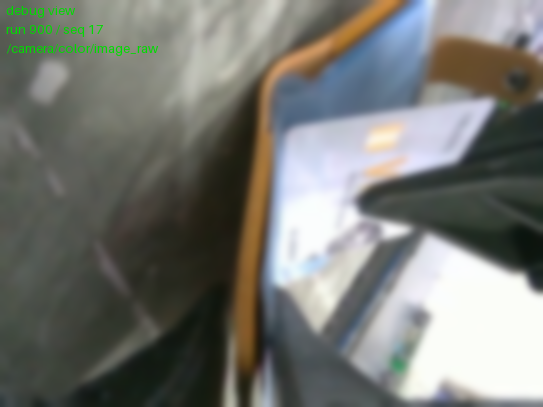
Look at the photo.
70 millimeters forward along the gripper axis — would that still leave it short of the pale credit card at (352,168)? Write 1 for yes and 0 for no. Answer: 0
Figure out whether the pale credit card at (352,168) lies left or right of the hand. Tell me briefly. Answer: Should be right.
